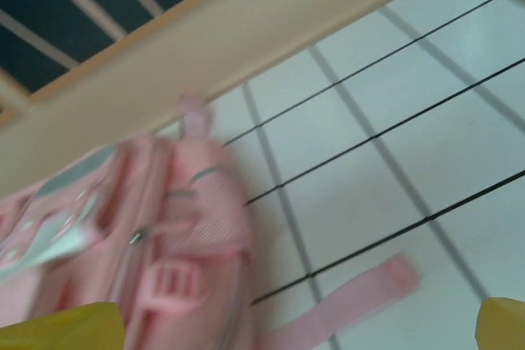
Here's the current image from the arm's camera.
Operator: Does the TCP fall short of the bag seen at (x=140, y=228) after 30 cm along its heading?
Robot: no
Operator: Does the TCP fall short of the pink strap seen at (x=391, y=281) after 6 cm along its heading?
Robot: yes
Operator: What's the horizontal offset of the bag seen at (x=140, y=228) from the tool tip in this view?
Robot: left by 10.9 cm
Operator: Does the pink strap seen at (x=391, y=281) lie on the left-hand or right-hand side of the gripper?
Robot: right
